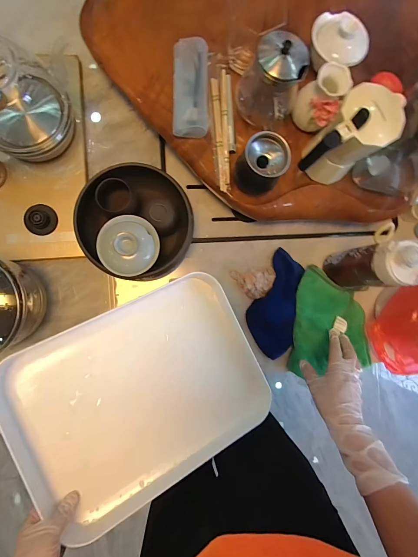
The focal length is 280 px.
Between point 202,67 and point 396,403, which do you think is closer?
point 202,67

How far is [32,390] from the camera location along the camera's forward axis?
1.199 feet

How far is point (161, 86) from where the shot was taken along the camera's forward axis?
0.460m

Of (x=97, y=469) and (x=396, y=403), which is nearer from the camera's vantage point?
(x=97, y=469)

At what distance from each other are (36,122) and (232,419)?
581 millimetres

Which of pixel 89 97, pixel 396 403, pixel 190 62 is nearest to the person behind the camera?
pixel 190 62

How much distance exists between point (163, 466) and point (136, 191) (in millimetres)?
444

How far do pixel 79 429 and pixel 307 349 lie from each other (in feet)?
1.299

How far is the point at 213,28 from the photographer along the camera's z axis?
1.521 feet

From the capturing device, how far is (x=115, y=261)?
43.5 cm

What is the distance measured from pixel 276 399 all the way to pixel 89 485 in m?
0.873

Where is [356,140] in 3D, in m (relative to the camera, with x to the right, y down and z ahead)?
(0.193, -0.180, 0.362)

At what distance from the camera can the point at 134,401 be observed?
0.423 metres

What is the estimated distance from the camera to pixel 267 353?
0.532 metres

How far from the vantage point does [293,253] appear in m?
0.559

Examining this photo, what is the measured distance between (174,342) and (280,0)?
623mm

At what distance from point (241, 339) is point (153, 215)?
246 mm

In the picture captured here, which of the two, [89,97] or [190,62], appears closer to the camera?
[190,62]

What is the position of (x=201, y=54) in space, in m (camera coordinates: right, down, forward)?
(-0.011, -0.353, 0.437)

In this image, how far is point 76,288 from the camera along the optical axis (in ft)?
1.658

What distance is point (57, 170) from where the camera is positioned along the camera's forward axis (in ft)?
1.599

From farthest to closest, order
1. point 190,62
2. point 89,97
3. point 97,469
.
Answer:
point 89,97
point 190,62
point 97,469

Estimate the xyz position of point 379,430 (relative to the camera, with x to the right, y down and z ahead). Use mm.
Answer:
(702, 624, 1139)
